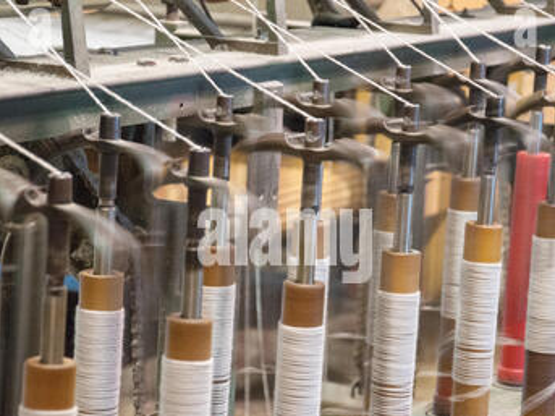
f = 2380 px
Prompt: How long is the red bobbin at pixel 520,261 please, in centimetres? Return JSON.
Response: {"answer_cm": 20}

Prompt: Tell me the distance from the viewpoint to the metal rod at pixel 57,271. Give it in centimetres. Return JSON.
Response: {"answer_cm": 146}

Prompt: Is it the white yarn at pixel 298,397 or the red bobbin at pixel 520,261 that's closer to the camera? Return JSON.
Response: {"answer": "white yarn"}

